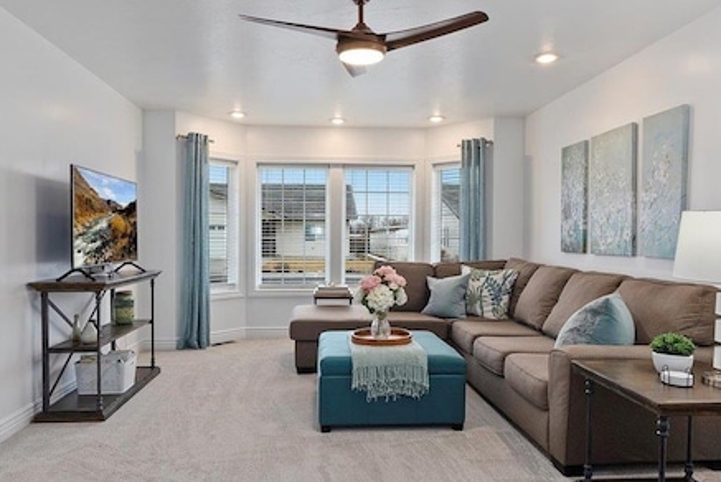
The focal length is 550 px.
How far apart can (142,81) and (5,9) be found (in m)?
1.58

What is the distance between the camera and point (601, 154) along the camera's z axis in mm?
4595

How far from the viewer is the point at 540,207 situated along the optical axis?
6.01 metres

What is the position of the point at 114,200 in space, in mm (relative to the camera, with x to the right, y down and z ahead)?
(-1990, -326, 4406)

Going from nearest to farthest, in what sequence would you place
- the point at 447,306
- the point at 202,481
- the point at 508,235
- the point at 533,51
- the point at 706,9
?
the point at 202,481 < the point at 706,9 < the point at 533,51 < the point at 447,306 < the point at 508,235

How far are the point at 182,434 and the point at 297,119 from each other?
401cm

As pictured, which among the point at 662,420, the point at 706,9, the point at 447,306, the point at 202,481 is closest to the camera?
the point at 662,420

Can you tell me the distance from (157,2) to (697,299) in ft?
11.5

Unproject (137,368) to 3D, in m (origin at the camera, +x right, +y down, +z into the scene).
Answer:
(-2.07, 1.19, 5.06)

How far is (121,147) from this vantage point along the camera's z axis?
211 inches

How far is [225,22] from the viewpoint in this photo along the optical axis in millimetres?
3471

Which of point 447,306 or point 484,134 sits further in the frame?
point 484,134

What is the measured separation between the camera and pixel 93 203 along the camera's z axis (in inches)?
158

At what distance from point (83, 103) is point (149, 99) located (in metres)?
1.08

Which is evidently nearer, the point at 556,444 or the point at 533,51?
the point at 556,444

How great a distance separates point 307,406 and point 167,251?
2.82m

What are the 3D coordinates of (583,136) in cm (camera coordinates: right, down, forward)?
(198, -93, 499)

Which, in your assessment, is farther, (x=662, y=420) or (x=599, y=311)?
(x=599, y=311)

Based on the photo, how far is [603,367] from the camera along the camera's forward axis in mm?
2705

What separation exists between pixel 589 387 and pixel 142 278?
3403 mm

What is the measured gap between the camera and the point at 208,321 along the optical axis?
20.0ft

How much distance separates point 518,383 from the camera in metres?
3.39

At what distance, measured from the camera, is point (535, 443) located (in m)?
3.31
